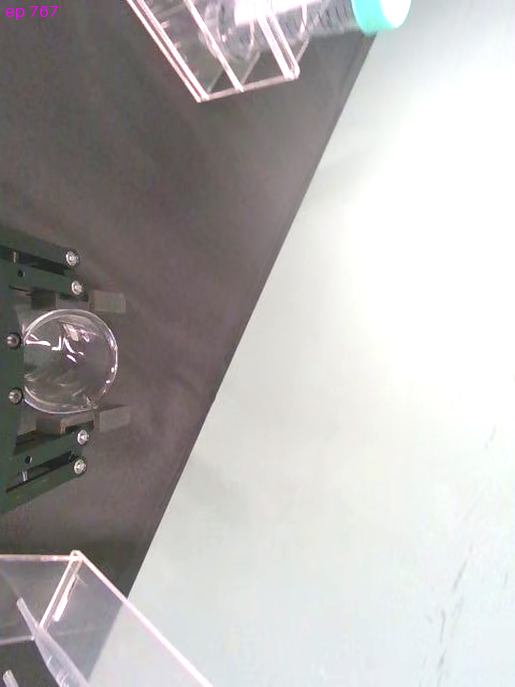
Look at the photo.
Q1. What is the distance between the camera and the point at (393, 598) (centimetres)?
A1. 42.8 cm.

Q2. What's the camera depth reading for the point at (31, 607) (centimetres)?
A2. 23.4 cm.

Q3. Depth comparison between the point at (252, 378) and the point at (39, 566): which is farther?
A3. The point at (252, 378).

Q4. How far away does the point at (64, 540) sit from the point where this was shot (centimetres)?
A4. 24.8 cm.

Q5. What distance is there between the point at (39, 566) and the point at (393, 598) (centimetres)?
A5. 35.3 cm.

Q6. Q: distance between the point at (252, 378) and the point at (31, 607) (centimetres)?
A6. 45.4 cm.

